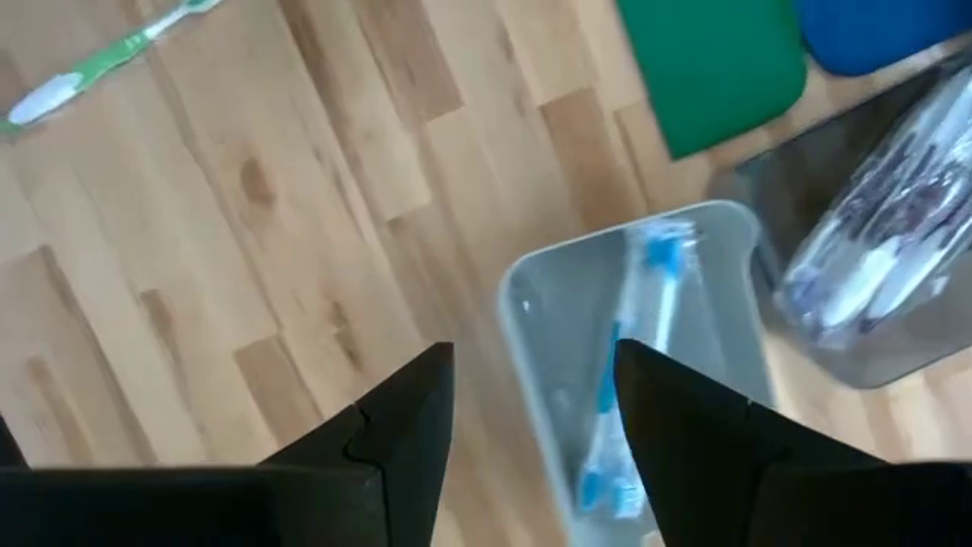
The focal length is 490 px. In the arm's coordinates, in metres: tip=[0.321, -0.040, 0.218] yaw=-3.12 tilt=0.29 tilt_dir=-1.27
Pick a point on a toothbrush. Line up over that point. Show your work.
Toothbrush: at (66, 85)
Where the gripper would land: (538, 273)
Error right in the picture ≈ -0.321 m
Error up in the picture ≈ 0.124 m
Picture right, in the arm's axes = (cos(yaw), sin(yaw)) = (cos(-3.12), sin(-3.12)) = (-1.000, -0.022)
Picture up, in the arm's axes = (-sin(yaw), cos(yaw)) = (0.022, -1.000)
Move = error right · picture right + error up · picture up = -0.321 · (-1.000, -0.022) + 0.124 · (0.022, -1.000) = (0.324, -0.117) m
Target = tip + move = (0.321, -0.040) + (0.324, -0.117) = (0.645, -0.157) m
Length of the move = √(0.324² + (-0.117)²) = 0.344 m
Lined up already (within 0.02 m)? 0.344 ≥ 0.02, so no
